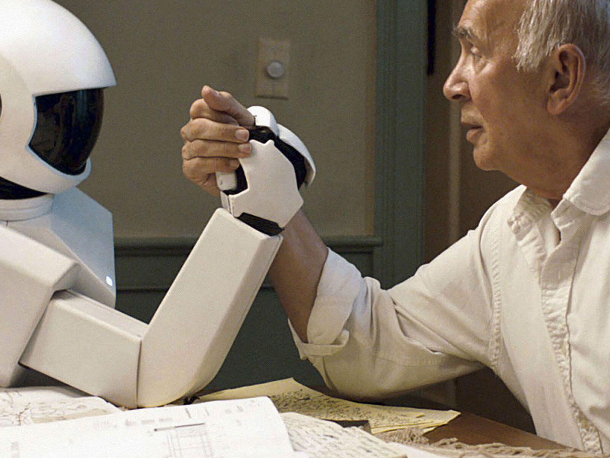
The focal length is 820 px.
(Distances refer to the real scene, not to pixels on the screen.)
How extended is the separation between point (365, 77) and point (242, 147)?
3.89 feet

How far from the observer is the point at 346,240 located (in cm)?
229

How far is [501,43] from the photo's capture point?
1287 millimetres

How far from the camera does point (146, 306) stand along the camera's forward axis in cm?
210

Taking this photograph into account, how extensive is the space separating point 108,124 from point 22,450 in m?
1.27

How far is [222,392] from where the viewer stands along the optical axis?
1354 mm

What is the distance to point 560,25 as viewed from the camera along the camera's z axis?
1231 mm

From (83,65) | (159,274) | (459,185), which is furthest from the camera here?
(459,185)

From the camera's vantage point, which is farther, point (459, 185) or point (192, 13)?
point (459, 185)

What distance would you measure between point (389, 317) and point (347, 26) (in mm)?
1125

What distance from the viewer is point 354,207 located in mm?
2319

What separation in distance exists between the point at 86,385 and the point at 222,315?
0.24 m

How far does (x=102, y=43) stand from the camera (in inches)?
80.9

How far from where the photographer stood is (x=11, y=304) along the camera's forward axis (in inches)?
47.6

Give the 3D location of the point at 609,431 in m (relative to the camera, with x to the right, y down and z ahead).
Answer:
(0.42, 0.28, 1.13)

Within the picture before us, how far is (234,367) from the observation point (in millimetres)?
2185

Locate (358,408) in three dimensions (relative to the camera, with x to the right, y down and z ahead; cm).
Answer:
(8, 28, 126)

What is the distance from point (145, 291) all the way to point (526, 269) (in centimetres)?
111

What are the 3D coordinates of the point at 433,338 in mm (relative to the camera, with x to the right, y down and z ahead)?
(219, 187, 1404)

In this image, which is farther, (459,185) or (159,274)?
(459,185)

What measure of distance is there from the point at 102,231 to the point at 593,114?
2.74 ft

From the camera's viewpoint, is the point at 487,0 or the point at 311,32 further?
the point at 311,32

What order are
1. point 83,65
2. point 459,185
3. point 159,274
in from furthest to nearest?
point 459,185 > point 159,274 > point 83,65
